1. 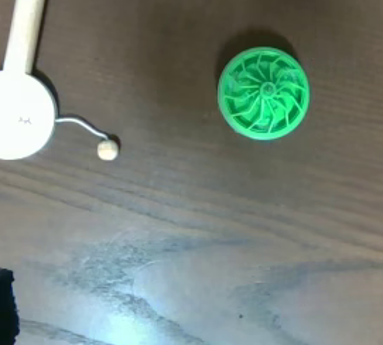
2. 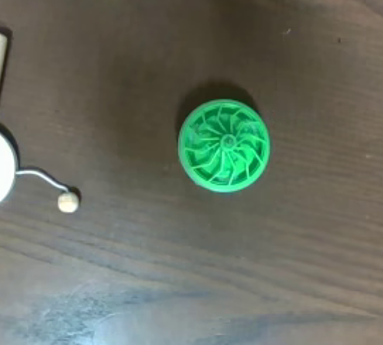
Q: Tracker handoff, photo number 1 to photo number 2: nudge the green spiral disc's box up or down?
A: Down.
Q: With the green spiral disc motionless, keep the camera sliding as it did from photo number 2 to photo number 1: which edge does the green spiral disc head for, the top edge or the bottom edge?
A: The top edge.
